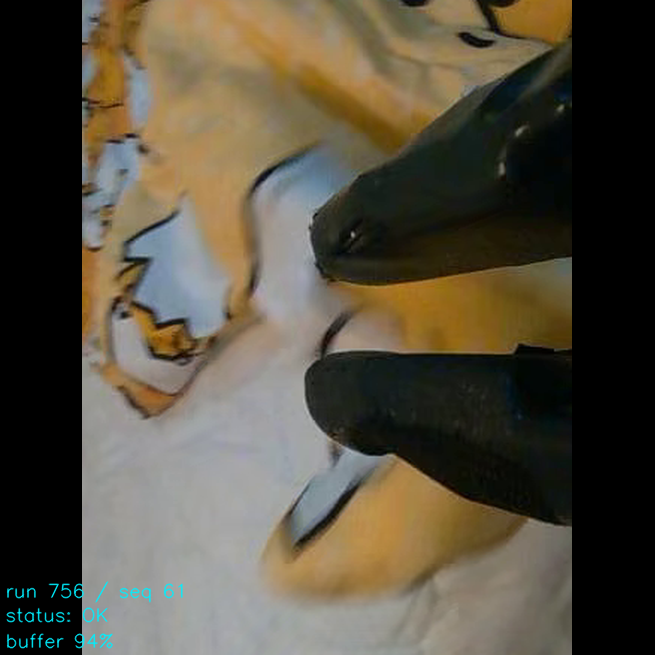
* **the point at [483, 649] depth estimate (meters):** 0.336
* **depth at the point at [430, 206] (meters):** 0.070
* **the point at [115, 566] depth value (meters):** 0.667
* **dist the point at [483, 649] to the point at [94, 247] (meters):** 0.627
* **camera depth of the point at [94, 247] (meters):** 0.750
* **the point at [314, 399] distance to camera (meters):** 0.095
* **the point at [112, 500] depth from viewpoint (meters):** 0.683
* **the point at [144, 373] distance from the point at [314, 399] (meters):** 0.444
